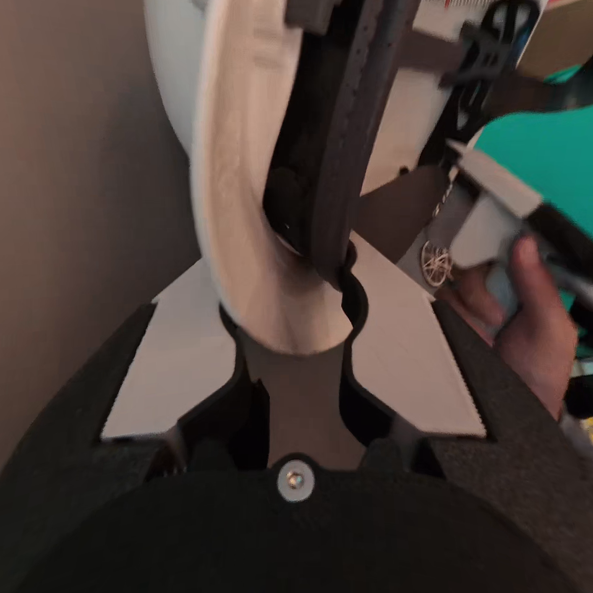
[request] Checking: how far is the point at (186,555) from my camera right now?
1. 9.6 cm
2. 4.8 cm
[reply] 2
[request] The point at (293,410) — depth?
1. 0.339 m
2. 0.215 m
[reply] 2
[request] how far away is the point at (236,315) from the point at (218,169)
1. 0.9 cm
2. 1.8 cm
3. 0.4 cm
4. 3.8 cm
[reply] 4
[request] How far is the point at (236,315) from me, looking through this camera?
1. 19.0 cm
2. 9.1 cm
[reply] 2
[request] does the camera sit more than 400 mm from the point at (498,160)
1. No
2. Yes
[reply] 2
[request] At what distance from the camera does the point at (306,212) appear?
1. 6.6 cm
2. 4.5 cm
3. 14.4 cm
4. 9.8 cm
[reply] 4
